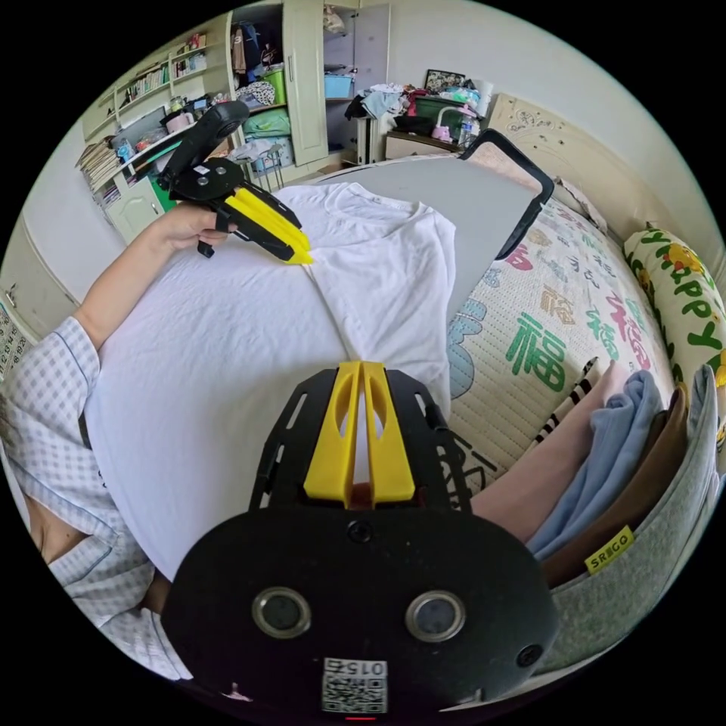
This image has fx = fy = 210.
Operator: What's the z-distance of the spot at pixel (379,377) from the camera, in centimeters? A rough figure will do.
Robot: The spot at pixel (379,377) has a depth from the camera of 11 cm.
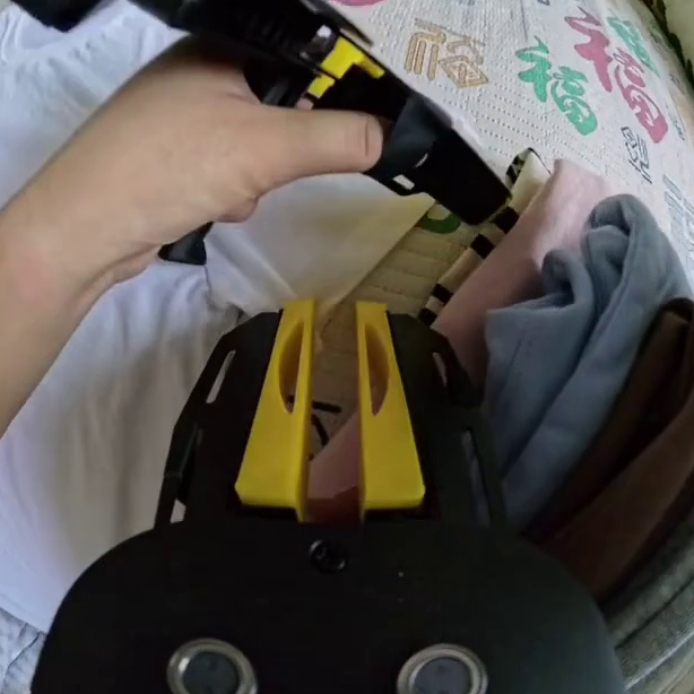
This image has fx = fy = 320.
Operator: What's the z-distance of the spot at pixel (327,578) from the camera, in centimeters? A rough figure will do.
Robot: The spot at pixel (327,578) has a depth from the camera of 5 cm.
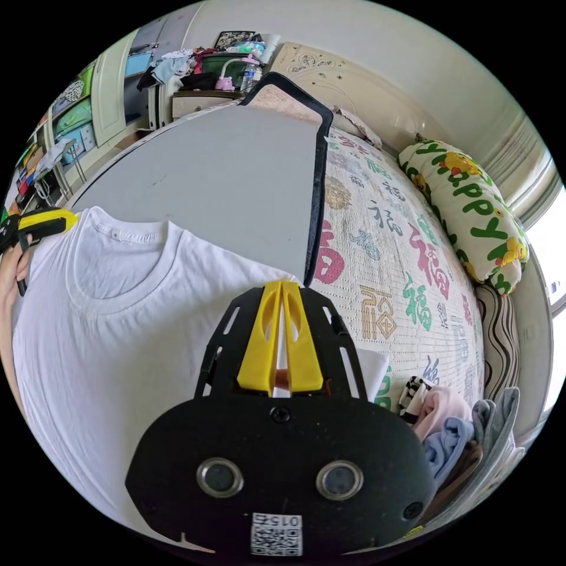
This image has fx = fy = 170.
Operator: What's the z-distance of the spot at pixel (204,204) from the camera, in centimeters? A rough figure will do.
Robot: The spot at pixel (204,204) has a depth from the camera of 22 cm.
